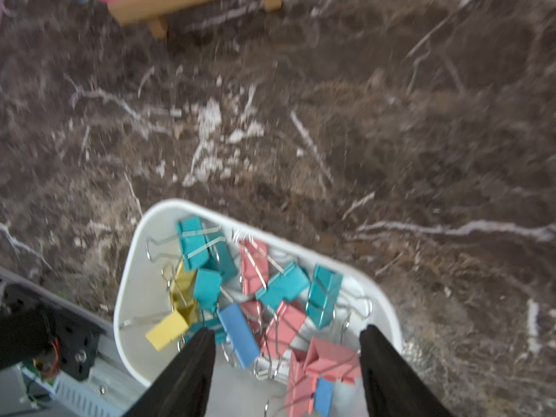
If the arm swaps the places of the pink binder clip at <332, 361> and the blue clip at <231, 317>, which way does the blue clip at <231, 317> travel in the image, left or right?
Right
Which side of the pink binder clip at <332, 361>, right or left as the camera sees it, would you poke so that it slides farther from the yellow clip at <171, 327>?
Left
